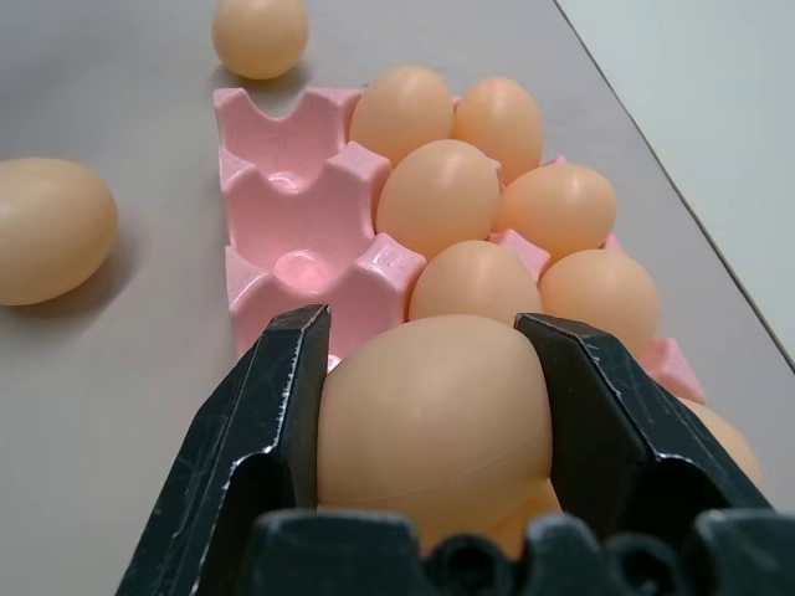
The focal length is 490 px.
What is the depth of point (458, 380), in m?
0.076
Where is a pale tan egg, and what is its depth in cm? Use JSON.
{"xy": [56, 204], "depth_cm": 13.8}
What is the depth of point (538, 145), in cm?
21.0
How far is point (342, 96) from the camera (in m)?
0.196
